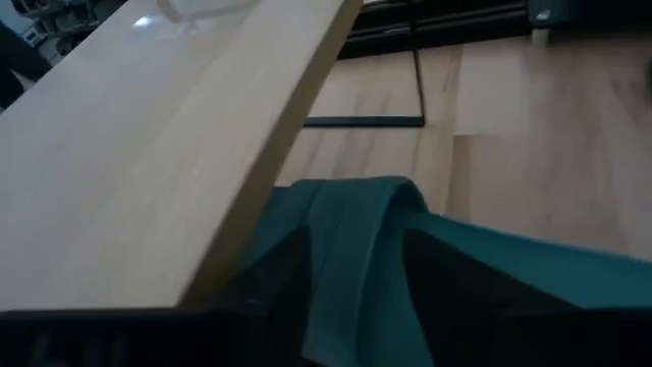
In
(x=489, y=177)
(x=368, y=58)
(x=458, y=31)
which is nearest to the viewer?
(x=489, y=177)

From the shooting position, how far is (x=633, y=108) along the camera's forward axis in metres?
0.211

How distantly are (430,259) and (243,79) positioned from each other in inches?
3.04

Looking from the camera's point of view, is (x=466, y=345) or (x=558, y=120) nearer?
(x=466, y=345)

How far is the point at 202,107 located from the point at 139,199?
3.4cm

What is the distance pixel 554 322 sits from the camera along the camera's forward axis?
0.147 feet

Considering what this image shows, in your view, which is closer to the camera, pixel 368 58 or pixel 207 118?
pixel 207 118

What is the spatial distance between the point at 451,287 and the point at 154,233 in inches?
2.72

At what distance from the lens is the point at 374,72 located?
1.039ft

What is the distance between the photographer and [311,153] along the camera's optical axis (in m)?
0.279

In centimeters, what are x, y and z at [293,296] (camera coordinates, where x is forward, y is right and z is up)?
(7.6, -0.8, -2.5)

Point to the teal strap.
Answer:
[351,265]

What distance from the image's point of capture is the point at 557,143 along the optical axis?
21.4 centimetres

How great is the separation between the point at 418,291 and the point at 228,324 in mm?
65

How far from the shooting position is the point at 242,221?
78 millimetres

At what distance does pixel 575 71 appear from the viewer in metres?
0.243

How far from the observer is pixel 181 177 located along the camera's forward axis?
86mm

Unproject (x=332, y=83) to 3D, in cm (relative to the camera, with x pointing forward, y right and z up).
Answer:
(32.8, 0.4, 10.3)
